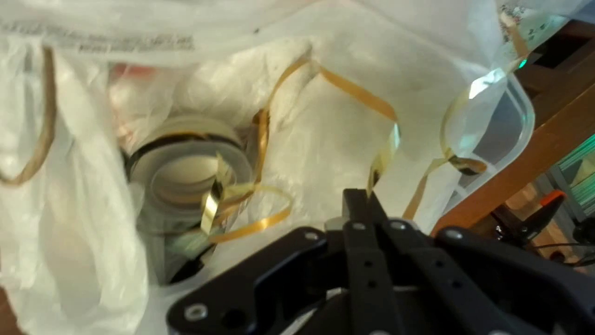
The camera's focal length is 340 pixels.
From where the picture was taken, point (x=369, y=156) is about 225 millimetres away.
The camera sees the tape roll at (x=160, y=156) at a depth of 210 millimetres.
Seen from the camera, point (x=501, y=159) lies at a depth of 280 millimetres.
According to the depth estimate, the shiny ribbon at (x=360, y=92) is 216 millimetres from the camera.
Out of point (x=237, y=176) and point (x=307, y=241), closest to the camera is point (x=307, y=241).
